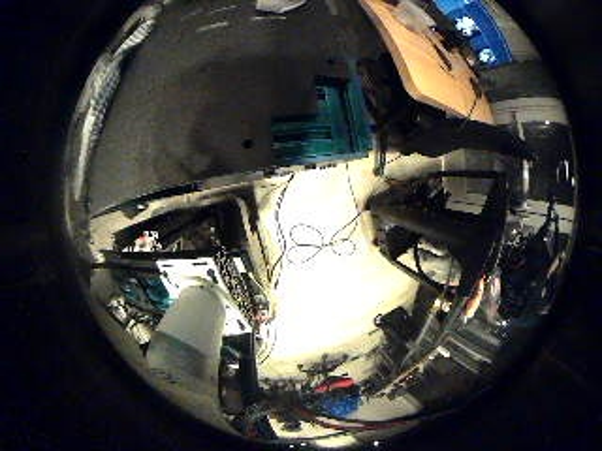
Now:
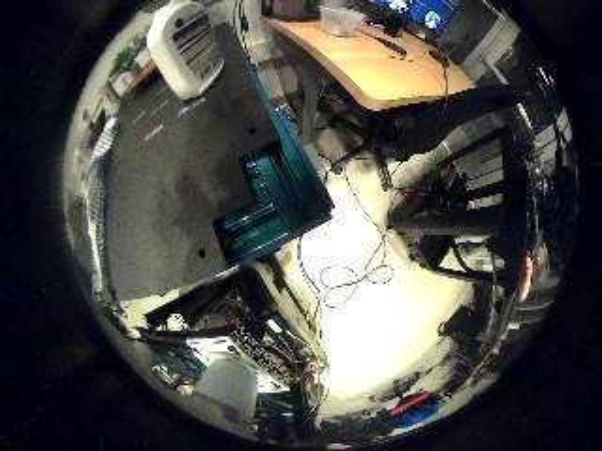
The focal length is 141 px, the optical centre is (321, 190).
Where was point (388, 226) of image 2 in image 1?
[366, 207]
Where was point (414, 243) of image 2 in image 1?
[383, 229]
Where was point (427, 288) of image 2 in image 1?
[378, 276]
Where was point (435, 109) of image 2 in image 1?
[453, 124]
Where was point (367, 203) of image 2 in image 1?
[355, 180]
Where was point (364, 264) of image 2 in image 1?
[333, 232]
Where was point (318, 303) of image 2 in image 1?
[281, 255]
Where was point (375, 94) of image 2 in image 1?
[418, 86]
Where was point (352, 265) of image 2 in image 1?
[322, 230]
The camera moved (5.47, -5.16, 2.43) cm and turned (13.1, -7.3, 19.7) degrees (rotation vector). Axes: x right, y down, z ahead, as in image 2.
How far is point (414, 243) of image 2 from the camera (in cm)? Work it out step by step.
In image 1: (383, 229)
Lens distortion: too large to triangulate
Estimated depth ~ 73.8 cm
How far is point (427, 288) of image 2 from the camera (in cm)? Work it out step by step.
In image 1: (378, 276)
Lens distortion: too large to triangulate
Estimated depth ~ 95.4 cm
